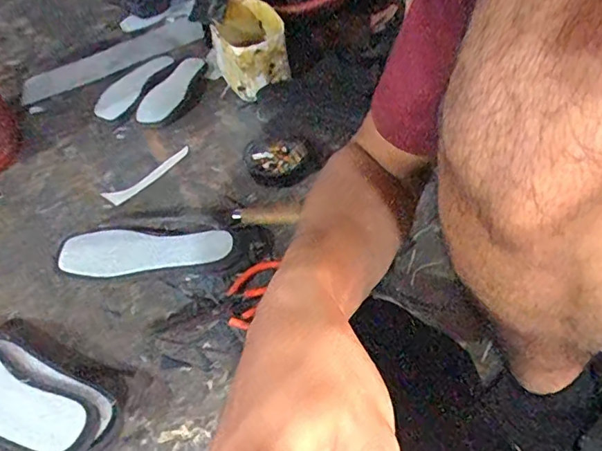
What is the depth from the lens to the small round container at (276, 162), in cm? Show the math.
Opposite edges: (244, 161), (319, 161)
Physical size across the line of sight ≈ 12.4 cm
Size in the image = 319 - 244 = 75 px
Focal length ≈ 510 px
Distance from the camera = focal length * physical size / size in the image = 510 * 12.4 / 75 = 84.3 cm
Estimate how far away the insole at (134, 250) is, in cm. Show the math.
Opposite edges: (58, 252), (230, 252)
Physical size across the line of sight ≈ 24.0 cm
Size in the image = 230 - 58 = 172 px
Distance from the camera = focal length * physical size / size in the image = 510 * 24.0 / 172 = 71.2 cm
